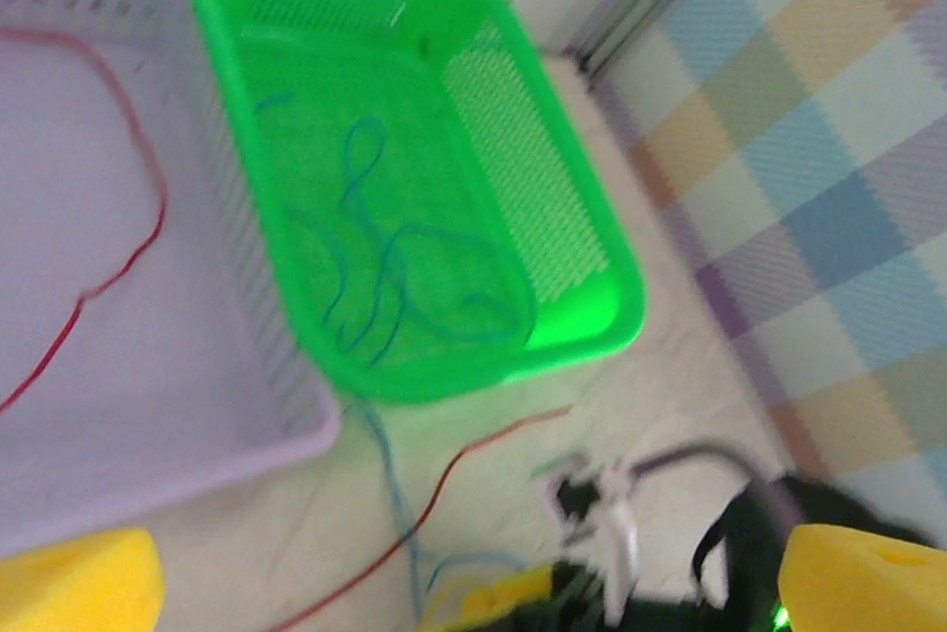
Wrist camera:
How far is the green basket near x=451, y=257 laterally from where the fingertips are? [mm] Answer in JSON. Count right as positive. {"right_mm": -11}
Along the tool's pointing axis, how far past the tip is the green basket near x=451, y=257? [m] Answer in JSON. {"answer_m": 0.401}
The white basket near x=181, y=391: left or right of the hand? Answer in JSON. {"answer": "left"}
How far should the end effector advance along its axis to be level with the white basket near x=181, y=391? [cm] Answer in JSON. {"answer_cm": 23.6}
